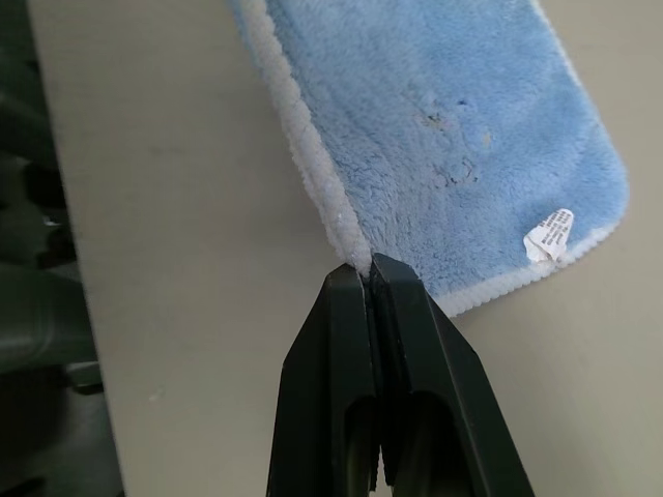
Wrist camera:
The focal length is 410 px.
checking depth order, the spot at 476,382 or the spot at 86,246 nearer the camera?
the spot at 476,382

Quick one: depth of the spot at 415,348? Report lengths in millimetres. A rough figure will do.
64 millimetres

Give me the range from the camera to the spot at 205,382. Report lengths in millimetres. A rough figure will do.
145 millimetres

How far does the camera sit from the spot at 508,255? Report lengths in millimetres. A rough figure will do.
146 millimetres

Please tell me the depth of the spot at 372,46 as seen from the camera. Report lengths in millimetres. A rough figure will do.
136 millimetres

